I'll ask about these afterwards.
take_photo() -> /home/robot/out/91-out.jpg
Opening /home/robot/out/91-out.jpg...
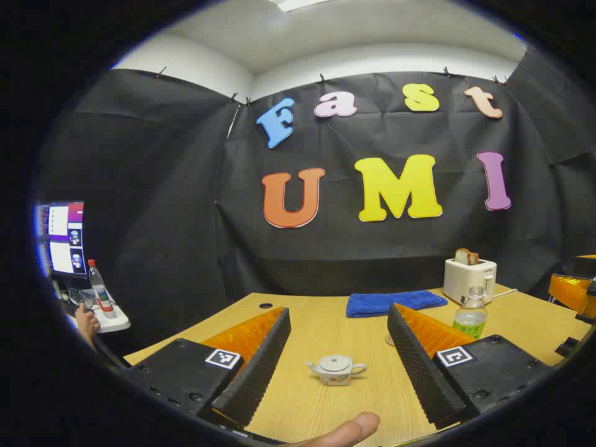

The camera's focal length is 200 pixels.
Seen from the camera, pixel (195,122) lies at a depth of 92.7 cm.
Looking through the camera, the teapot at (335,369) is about 22.9 cm away.
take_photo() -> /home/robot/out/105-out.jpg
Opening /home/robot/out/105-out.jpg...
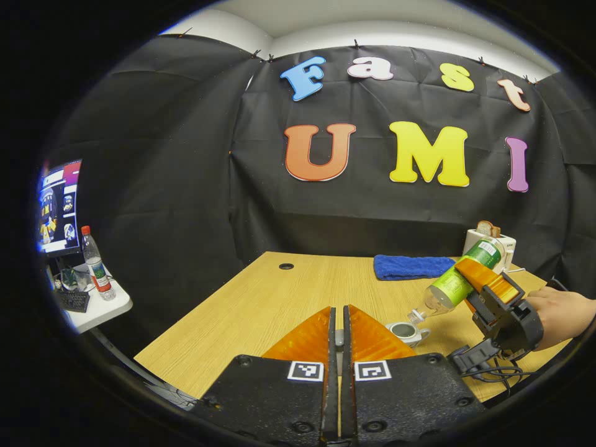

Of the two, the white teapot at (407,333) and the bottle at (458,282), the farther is the white teapot.
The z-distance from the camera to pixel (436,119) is 59.2 cm.
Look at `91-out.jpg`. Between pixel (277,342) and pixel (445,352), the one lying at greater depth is pixel (277,342).
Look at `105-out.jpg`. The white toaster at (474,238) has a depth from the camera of 51.5 cm.
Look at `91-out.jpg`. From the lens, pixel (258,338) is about 9.7 cm away.
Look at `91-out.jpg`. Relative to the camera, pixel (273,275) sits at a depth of 89.5 cm.
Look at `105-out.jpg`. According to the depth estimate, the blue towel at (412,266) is 57.1 cm from the camera.
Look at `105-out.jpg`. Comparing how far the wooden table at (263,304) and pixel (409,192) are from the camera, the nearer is the wooden table at (263,304).
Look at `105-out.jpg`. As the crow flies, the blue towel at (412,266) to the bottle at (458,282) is 40.9 cm.
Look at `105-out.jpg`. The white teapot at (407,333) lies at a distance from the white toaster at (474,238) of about 56.5 cm.
